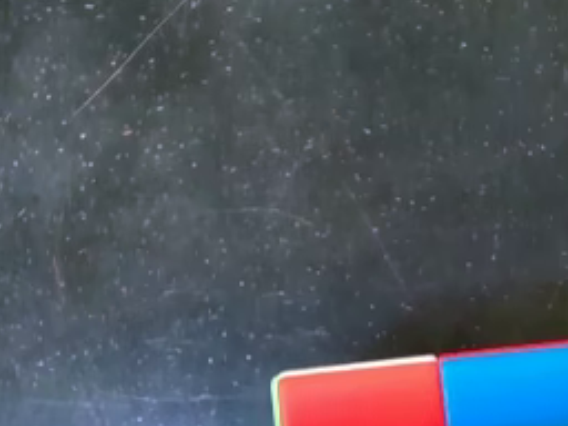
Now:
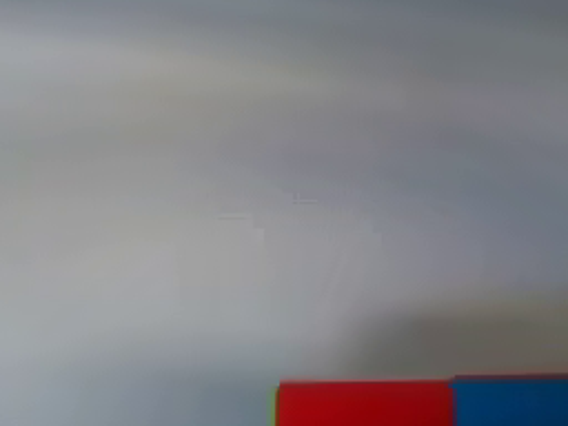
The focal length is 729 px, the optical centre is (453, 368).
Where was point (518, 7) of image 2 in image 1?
out of view
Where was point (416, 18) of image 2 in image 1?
out of view
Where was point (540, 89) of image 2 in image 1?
out of view
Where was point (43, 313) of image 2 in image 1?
out of view
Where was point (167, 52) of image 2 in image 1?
out of view
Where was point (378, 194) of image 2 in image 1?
out of view
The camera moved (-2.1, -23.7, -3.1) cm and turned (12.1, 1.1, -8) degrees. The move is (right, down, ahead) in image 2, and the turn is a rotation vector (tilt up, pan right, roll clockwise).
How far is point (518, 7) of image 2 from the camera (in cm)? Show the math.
Same point in image 1: out of view, so can't triangulate
Depth ≈ 17.9 cm
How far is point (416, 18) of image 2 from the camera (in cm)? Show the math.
Same point in image 1: out of view, so can't triangulate
Depth ≈ 17.7 cm
